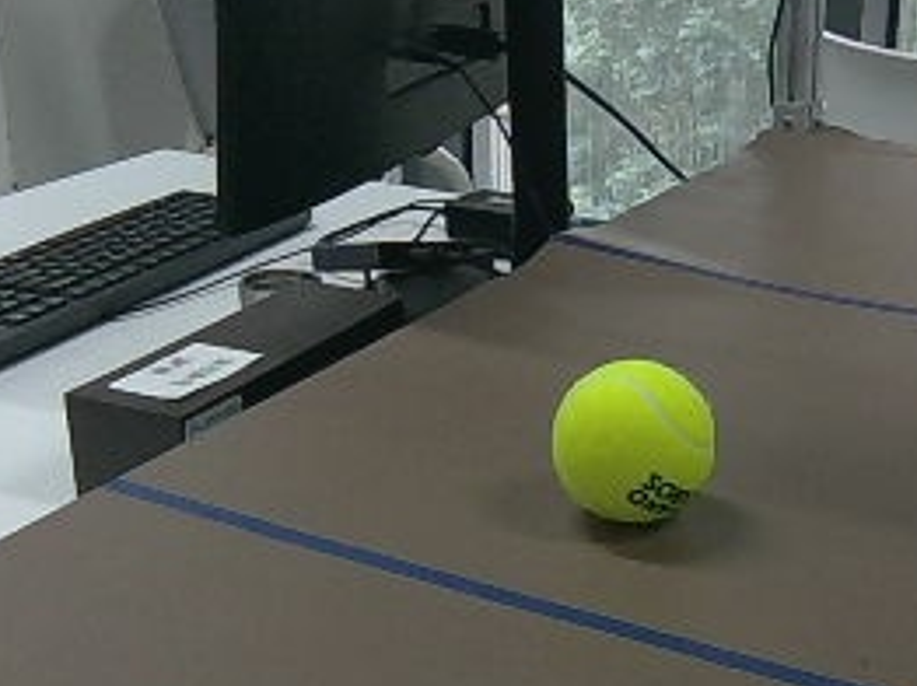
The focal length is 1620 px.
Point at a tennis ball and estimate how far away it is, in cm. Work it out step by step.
Pixel: (628, 442)
Edges: (633, 362), (633, 523)
Span in the image = 523 - 362 = 161 px
Actual span ≈ 6.6 cm
Depth = focal length · actual span / span in the image = 1620 · 6.6 / 161 = 66.4 cm
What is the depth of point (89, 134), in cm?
230.8
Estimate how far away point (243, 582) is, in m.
0.64
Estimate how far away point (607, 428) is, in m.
0.66
